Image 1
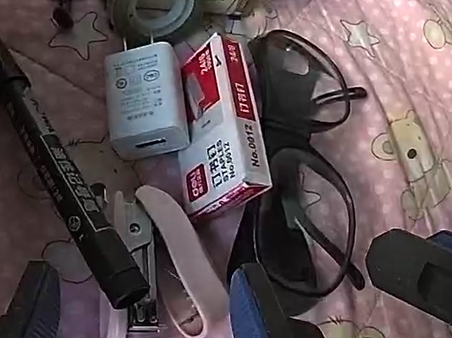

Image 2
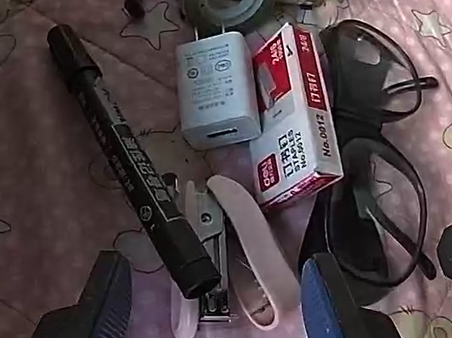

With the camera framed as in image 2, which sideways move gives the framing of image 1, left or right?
right
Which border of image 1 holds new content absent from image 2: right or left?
right
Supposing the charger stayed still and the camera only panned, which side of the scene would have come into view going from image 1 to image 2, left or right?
left
